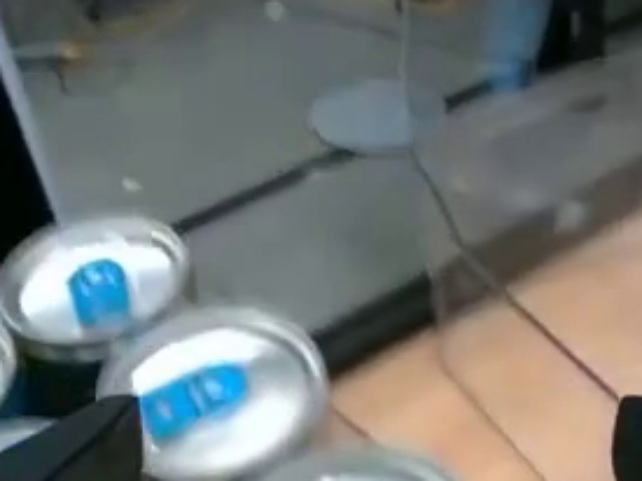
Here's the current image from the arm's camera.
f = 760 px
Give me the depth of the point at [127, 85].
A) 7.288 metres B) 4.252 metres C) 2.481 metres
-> C
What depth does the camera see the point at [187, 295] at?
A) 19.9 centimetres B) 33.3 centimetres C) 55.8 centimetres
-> A
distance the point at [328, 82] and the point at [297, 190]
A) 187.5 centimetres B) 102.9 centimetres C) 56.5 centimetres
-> C
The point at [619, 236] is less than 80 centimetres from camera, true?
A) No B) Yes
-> B
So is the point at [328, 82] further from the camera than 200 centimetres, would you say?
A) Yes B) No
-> A
